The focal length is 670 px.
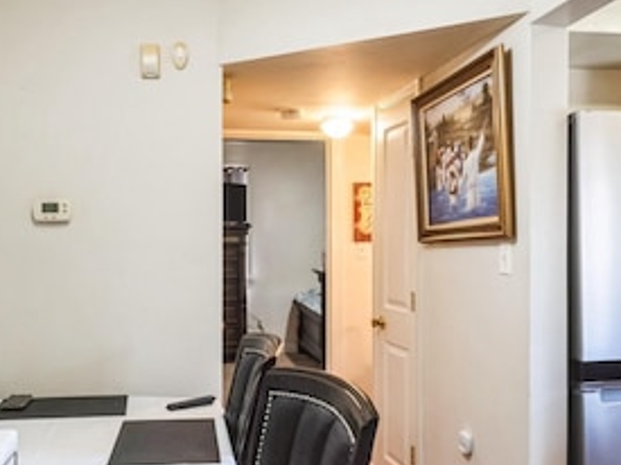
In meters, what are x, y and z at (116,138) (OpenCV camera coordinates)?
(-0.76, -0.37, 2.55)

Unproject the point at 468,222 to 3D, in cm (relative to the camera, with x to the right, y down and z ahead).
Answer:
(57, -4, 245)

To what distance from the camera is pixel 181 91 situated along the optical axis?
2.62 metres

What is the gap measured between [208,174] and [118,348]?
764 millimetres

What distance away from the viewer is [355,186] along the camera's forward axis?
14.2 ft

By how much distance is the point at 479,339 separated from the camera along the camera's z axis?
2.42m

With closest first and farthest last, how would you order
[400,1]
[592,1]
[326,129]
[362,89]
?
[592,1], [400,1], [362,89], [326,129]

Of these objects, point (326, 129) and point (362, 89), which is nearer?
point (362, 89)

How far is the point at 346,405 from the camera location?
1263 mm

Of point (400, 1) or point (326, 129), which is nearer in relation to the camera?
point (400, 1)

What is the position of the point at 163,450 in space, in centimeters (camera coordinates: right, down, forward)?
(-38, 56, 169)

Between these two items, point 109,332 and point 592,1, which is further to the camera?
point 109,332

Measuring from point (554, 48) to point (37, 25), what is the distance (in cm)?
185

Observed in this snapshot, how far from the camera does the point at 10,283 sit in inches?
96.7

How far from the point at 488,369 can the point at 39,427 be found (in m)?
1.47

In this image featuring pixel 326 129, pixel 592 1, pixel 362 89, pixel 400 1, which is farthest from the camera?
pixel 326 129

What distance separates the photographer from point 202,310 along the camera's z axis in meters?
2.63

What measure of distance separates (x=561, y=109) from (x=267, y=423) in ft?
4.48

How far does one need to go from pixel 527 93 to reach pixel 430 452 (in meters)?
1.56

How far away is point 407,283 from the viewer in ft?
10.3

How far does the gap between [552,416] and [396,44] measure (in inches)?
53.6

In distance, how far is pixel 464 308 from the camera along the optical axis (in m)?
2.54

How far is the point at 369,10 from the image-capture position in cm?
236
